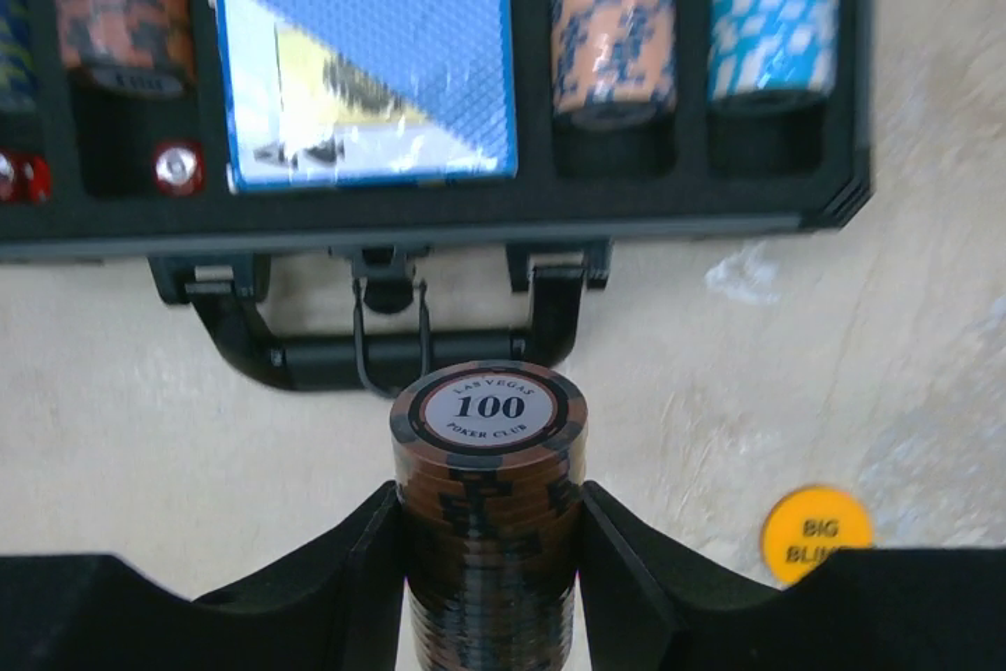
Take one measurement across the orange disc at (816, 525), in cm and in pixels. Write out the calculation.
True size ≈ 4.9 cm
Edges: (760, 553), (861, 504)
Apparent size = √((861 - 760)² + (553 - 504)²) = 112 px
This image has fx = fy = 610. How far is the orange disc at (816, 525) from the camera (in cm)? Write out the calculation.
Depth = focal length · true size / apparent size = 610 · 4.9 / 112 = 26.7 cm
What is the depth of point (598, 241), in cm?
20.6
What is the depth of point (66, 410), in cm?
25.9
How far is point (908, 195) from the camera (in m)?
0.257
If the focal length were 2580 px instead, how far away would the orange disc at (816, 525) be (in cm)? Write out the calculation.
Depth = focal length · true size / apparent size = 2580 · 4.9 / 112 = 112.9 cm
